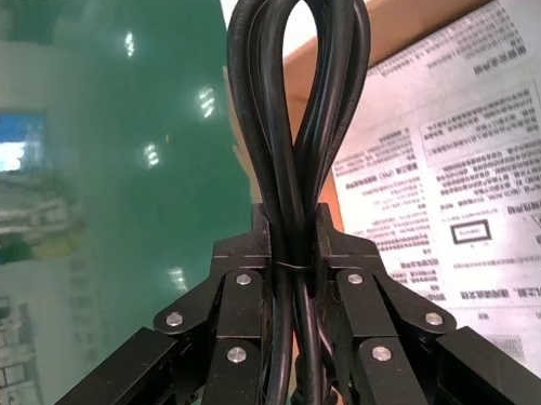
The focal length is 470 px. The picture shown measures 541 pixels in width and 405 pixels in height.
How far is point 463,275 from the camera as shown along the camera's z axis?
0.24 meters

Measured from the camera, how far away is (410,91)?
0.26 metres

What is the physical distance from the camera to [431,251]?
0.26 m

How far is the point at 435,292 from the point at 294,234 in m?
0.14

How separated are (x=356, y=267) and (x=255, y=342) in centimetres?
4.2

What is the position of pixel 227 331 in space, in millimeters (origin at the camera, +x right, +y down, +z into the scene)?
(-9, 28, 101)

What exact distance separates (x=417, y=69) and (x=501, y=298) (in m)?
0.12

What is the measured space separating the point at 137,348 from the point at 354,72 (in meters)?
0.10

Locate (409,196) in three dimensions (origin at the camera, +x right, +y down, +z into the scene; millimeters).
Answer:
(78, -4, 265)

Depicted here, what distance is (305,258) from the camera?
14.9 cm

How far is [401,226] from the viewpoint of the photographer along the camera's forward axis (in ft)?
0.89

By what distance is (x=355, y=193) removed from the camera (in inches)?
11.57

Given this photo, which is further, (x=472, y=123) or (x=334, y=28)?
(x=472, y=123)

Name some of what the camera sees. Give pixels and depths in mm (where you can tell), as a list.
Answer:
- bundled black cable (295, 107)
- printed sheet (496, 205): 228 mm

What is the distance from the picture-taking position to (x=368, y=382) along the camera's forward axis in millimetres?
87

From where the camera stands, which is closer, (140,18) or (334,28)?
(334,28)

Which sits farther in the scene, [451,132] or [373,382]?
[451,132]

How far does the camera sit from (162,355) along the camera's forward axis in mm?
95
